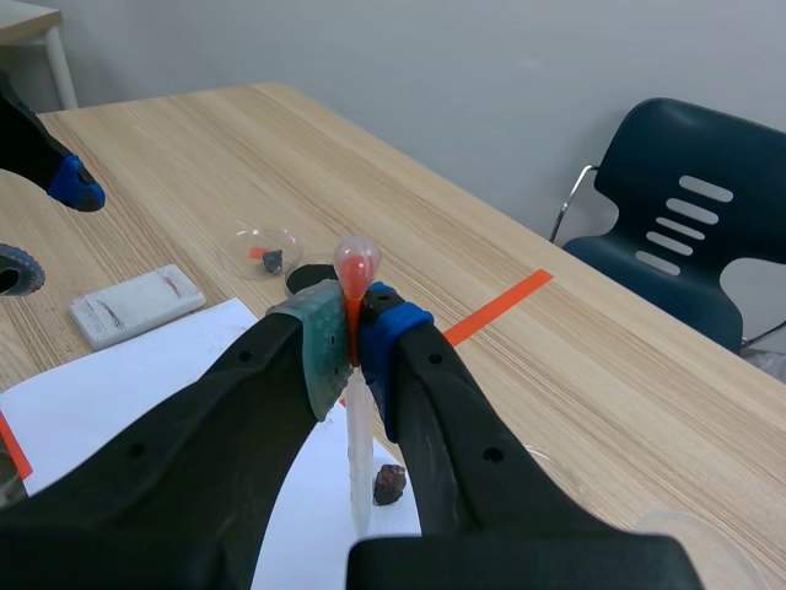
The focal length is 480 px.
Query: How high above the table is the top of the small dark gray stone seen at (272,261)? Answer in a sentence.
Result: It reaches 2.0 cm.
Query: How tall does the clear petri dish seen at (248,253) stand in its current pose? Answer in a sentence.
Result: It's 2.1 cm tall.
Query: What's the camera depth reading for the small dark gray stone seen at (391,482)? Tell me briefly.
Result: 34.9 cm.
